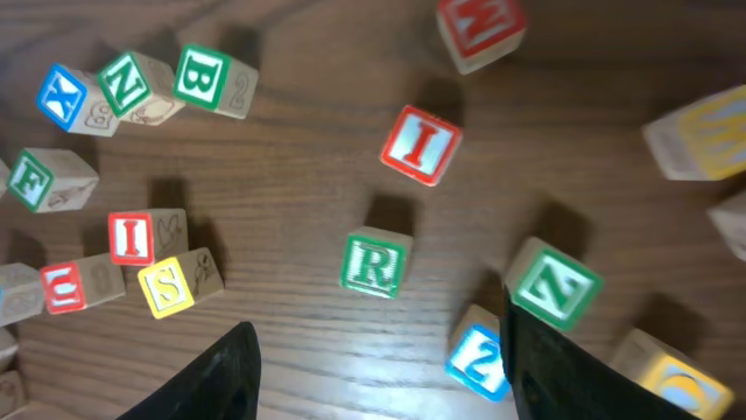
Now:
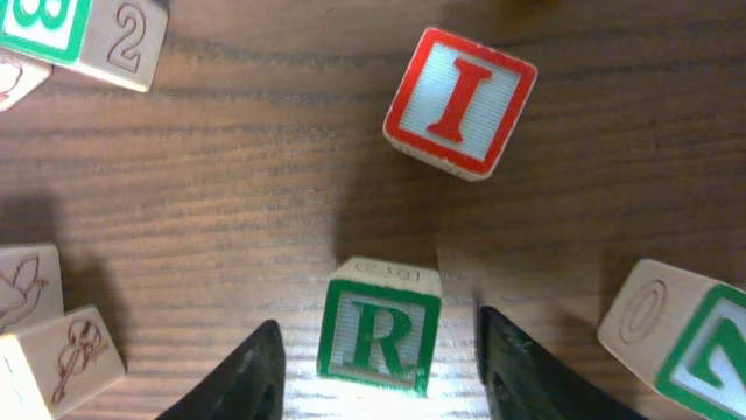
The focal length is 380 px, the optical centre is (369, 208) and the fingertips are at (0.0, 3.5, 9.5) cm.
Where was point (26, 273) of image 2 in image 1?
[173, 224]
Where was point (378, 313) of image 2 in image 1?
[373, 253]
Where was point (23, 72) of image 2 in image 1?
[174, 106]
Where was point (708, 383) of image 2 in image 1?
[537, 297]
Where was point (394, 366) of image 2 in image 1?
[380, 280]
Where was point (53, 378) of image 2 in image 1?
[192, 282]
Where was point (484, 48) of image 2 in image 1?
[433, 118]
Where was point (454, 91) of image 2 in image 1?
[417, 139]
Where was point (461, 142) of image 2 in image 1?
[420, 166]
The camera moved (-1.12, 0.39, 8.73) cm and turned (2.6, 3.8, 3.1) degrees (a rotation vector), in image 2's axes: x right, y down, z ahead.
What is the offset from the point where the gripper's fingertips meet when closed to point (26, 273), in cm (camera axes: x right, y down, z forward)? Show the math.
Match in image 1: (173, 224)
Lens distortion: small
Without the rotation = (173, 224) rotated by (-2.6, -3.8, -3.1) degrees = (141, 254)
Disparity in x = 141 - 26 = 115 px
Pixels from centre = 141 - 369 = -228 px
Depth = (focal length · move right - pixels from centre · move ahead) / disparity = (380 · (-1.12) - (-228) · 8.73) / 115 = (-425.6 - (-1990.44)) / 115 = 1564.84 / 115 = 13.6 cm
Right of the camera ≈ -12.5 cm
Down from the camera ≈ 2.4 cm
Offset = (right, down, depth) - fingertips = (-12.5, 2.4, 13.6) - (0.0, 3.5, 9.5) = (-12.5, -1.1, 4.1) cm
Between the fingers? no
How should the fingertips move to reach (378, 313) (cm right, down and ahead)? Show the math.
Match in image 1: (373, 253)
Lens distortion: small
Without the rotation = (373, 253) rotated by (-2.6, -3.8, -3.1) degrees = (351, 271)
Disparity in y = 271 - 313 = -42 px
Pixels from centre = 271 - 208 = 63 px
Depth = (focal length · move down - pixels from centre · move ahead) / disparity = (380 · 0.39 - 63 · 8.73) / (-42) = (148.2 - 549.99) / (-42) = -401.79 / (-42) = 9.6 cm
Right of the camera = (x - centre x) · depth / focal length = (378 - 369) · 9.6 / 380 = 0.2 cm
Down from the camera = (y - centre y) · depth / focal length = (313 - 208) · 9.6 / 380 = 2.7 cm
Offset = (right, down, depth) - fingertips = (0.2, 2.7, 9.6) - (0.0, 3.5, 9.5) = (0.2, -0.8, 0.1) cm
Between the fingers? yes
